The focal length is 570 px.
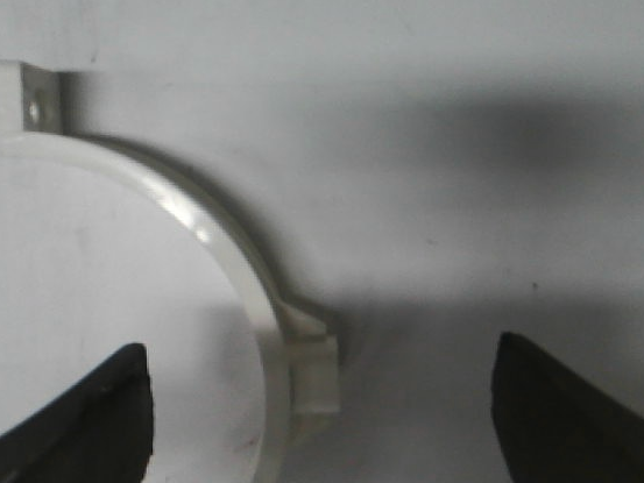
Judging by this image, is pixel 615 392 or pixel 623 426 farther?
pixel 615 392

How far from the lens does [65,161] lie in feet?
0.428

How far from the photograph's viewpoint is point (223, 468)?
0.160 metres

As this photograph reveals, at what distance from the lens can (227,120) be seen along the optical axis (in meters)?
0.150

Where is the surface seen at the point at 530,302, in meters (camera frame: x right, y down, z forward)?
(0.057, 0.017, 0.159)

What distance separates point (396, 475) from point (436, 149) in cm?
9.1

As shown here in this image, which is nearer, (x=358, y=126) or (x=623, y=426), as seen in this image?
(x=623, y=426)

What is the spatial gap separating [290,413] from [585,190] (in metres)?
0.098

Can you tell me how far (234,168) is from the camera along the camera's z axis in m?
0.152

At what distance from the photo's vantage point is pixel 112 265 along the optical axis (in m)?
0.153

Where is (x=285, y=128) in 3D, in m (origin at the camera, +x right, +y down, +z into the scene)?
(-0.010, -0.030, 0.151)

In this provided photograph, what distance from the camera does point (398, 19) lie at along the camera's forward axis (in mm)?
150

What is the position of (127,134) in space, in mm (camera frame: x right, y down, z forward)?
(-51, -28, 150)

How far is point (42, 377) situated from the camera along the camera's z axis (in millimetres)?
156

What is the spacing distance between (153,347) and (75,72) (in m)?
0.075

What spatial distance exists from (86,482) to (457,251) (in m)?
0.106

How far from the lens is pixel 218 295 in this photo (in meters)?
0.155

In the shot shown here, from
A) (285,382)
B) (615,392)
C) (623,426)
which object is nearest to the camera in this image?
(623,426)

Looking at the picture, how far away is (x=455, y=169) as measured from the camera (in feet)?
0.506

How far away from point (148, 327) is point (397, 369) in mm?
69

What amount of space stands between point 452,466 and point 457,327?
3.9 cm

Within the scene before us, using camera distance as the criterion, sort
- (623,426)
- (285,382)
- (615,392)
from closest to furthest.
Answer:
(623,426) → (285,382) → (615,392)
